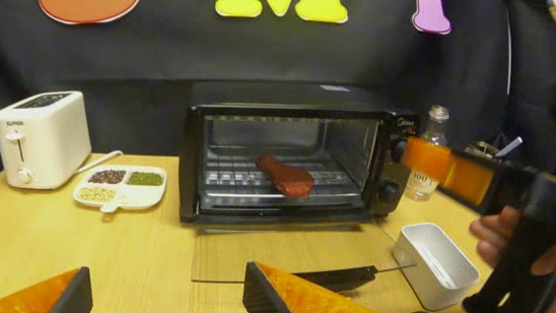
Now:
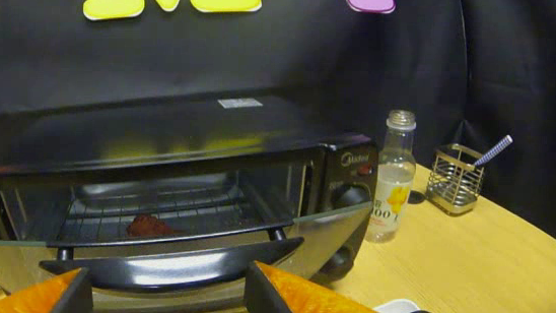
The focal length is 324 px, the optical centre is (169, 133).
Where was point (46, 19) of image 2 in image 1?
[183, 10]
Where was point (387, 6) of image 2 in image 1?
[444, 28]
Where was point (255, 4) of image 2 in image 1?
[343, 17]
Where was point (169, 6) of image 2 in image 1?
[280, 12]
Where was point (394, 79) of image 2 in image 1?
[445, 88]
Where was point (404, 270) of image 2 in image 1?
[432, 217]
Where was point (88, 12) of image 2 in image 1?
[220, 9]
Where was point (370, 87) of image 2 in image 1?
[424, 92]
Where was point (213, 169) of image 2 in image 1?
[330, 115]
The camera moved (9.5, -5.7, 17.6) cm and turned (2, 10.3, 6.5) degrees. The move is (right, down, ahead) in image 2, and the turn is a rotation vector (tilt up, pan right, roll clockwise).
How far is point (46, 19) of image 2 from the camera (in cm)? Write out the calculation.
Match in image 1: (183, 10)
Lens distortion: too large to triangulate
Depth by eye ~ 49.1 cm
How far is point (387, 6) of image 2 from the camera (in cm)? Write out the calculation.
Match in image 1: (444, 28)
Lens distortion: too large to triangulate
Depth by eye ~ 55.3 cm
